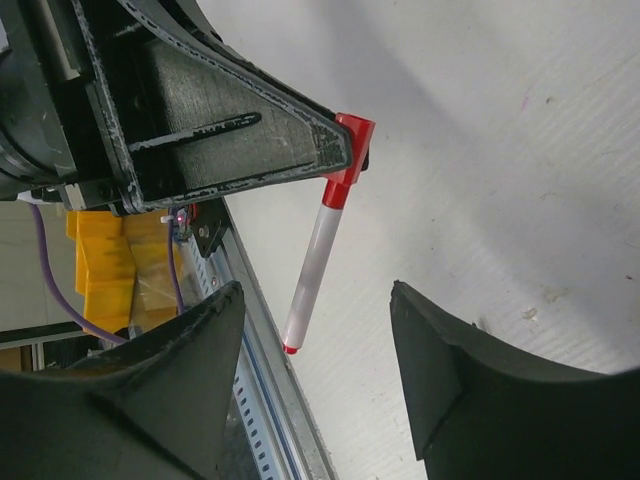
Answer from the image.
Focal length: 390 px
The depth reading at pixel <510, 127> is seventeen centimetres.
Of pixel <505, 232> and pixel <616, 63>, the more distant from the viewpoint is pixel <505, 232>.
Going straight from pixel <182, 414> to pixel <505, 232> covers fifteen centimetres.
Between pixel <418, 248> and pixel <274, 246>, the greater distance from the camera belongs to pixel <274, 246>.
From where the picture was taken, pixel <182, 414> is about eight centimetres away.
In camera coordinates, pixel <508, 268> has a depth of eighteen centimetres.
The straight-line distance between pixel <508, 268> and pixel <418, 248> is five centimetres.
